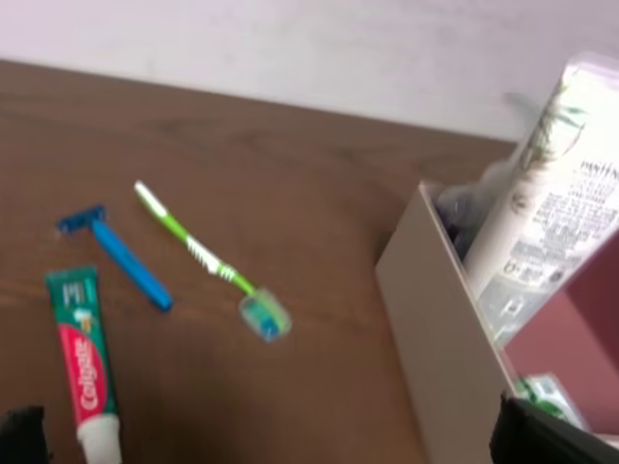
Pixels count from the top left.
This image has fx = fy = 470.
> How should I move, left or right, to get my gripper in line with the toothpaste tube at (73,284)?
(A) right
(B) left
B
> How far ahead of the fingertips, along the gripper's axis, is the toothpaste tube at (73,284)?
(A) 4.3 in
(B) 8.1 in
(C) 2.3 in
B
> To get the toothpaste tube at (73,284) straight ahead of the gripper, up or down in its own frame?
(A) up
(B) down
B
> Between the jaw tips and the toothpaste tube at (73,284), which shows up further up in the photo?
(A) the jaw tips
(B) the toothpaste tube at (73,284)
B
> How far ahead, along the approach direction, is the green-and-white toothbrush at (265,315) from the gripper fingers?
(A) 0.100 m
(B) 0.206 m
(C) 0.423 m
B
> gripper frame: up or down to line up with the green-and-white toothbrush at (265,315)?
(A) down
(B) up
A
